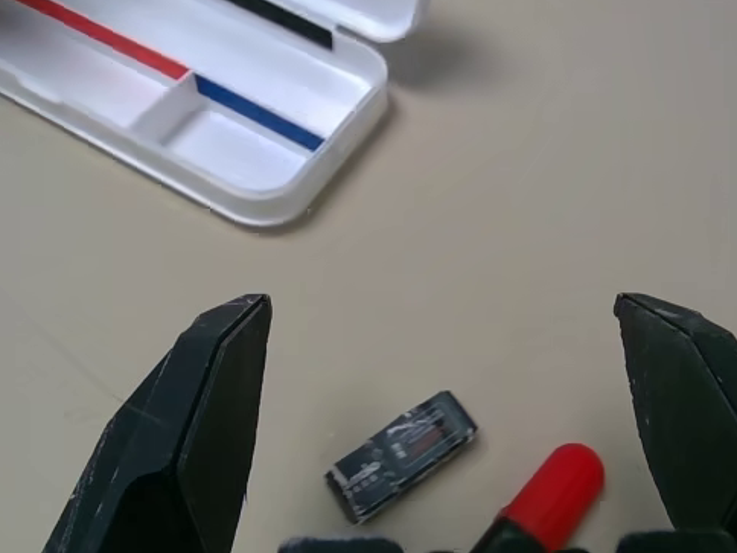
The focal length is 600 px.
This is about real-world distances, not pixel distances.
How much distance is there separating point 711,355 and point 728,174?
7.18 inches

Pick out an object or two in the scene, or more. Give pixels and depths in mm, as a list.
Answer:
- tiny dark grey block (402, 453): 162 mm
- red marker (550, 491): 164 mm

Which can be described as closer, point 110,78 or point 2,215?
point 2,215

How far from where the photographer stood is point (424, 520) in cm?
16.5

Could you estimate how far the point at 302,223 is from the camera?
8.42 inches

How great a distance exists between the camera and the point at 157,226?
0.677 feet

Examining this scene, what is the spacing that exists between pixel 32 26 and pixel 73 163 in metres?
0.083

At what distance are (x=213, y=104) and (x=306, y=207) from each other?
60mm

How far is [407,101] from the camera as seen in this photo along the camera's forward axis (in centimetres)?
24.7

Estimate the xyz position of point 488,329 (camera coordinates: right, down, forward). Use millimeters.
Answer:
(39, 17, 196)

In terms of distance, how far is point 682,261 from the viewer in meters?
0.214

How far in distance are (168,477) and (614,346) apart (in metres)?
0.160

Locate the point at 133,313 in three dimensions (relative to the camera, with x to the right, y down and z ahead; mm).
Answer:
(-73, 11, 190)

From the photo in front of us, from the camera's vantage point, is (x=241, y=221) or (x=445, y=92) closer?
(x=241, y=221)

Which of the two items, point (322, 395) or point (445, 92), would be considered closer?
point (322, 395)

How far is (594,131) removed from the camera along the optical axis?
0.799 ft

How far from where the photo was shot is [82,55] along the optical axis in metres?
0.249

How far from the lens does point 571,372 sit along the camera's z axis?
18.9 centimetres
